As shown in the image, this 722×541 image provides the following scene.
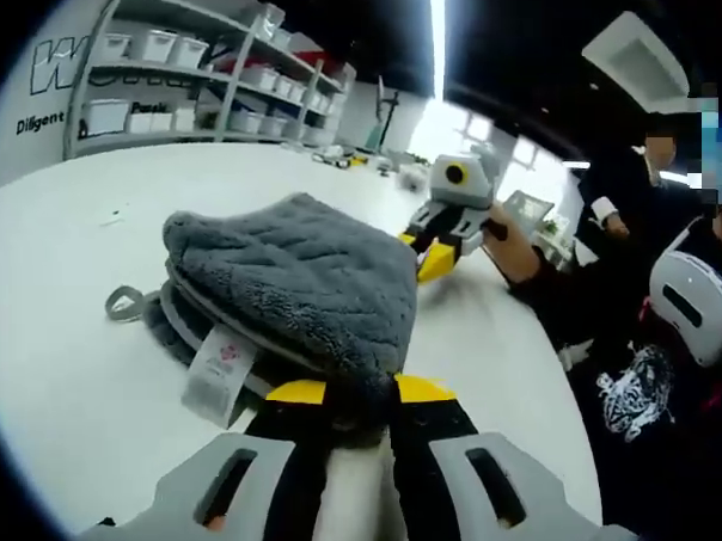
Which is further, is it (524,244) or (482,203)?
(524,244)

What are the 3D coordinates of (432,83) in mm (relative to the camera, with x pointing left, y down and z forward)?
(-1538, -3984, 4155)

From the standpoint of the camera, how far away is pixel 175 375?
0.107 meters

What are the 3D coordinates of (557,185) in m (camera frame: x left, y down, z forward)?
(-4.818, -2.035, 4.541)

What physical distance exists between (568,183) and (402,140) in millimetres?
4353

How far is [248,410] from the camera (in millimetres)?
111

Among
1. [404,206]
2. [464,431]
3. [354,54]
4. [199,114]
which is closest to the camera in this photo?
[464,431]

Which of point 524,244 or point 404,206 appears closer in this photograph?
point 524,244

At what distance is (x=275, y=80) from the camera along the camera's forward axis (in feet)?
7.248

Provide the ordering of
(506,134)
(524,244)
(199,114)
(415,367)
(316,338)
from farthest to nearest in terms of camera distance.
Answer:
(506,134), (199,114), (524,244), (415,367), (316,338)

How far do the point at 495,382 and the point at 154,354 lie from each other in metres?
0.265

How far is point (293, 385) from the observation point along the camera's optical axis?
0.098 metres

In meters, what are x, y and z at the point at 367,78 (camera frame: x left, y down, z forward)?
(-0.170, -4.424, 4.607)

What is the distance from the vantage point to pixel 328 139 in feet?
15.343

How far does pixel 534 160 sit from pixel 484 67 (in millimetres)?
2857

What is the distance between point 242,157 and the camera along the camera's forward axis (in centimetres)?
71.3

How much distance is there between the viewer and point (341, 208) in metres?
0.493

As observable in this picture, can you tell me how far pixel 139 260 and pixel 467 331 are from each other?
1.113ft

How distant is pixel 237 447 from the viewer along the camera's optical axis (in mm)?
56

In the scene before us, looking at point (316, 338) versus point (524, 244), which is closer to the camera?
point (316, 338)

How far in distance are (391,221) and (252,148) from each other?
81.9 cm

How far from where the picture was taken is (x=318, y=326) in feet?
0.352

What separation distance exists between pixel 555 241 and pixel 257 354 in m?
5.663
